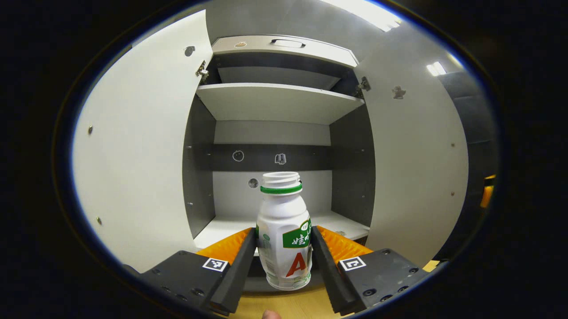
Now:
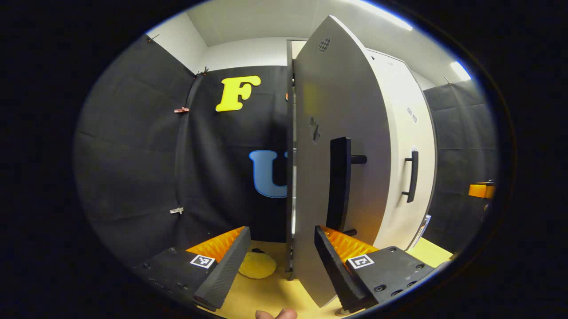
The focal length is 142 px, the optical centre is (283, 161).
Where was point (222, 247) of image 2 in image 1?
on the gripper
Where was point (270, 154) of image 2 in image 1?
hidden
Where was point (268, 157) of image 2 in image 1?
hidden
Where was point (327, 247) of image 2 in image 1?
on the gripper
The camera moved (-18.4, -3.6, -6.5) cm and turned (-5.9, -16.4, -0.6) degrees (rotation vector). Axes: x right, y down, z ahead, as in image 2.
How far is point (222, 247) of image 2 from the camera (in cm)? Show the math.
Match in image 1: it moves with the camera, so can't triangulate
Depth by eye ≈ 8.7 cm
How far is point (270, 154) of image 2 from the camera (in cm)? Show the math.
Match in image 1: hidden, so can't triangulate
Depth by eye ≈ 83.3 cm
